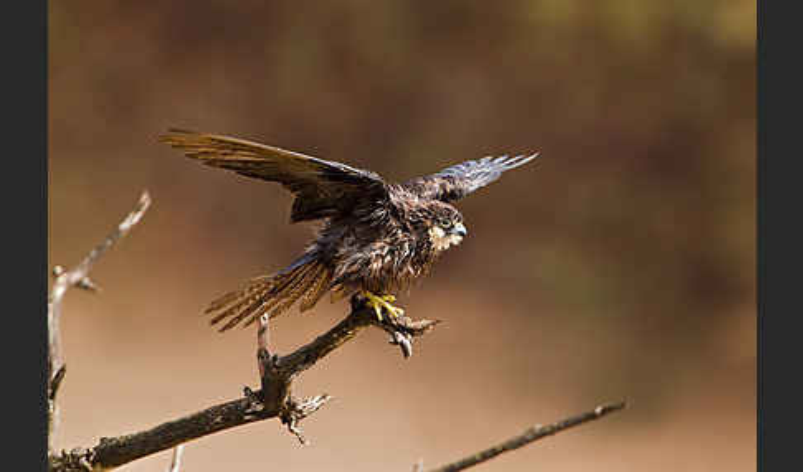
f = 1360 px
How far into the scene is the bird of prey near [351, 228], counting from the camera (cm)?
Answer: 211.7cm.
